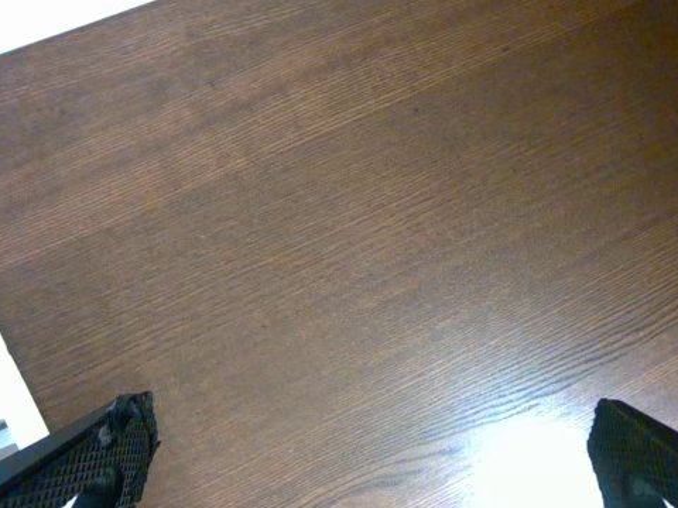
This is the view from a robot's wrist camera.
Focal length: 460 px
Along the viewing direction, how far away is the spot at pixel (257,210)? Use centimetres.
36.3 centimetres.

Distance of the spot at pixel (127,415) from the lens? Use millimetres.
88 millimetres.

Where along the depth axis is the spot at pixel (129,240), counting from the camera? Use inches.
14.1 inches.

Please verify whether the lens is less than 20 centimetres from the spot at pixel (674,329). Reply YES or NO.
NO.

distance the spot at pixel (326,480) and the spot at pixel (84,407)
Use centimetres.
18.7 centimetres.

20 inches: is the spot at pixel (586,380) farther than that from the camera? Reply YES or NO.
NO.

